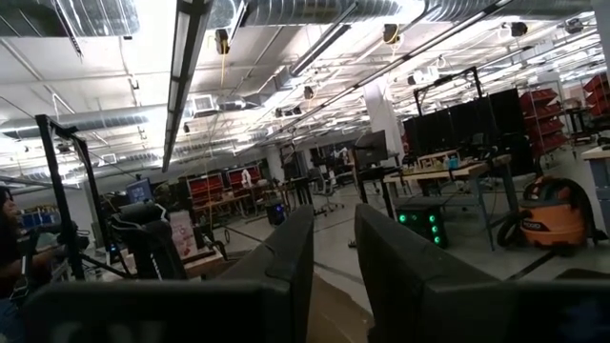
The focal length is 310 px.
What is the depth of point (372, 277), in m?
0.091
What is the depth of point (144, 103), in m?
4.893
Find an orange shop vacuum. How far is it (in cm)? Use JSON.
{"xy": [551, 223], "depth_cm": 259.6}
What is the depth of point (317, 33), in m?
4.236
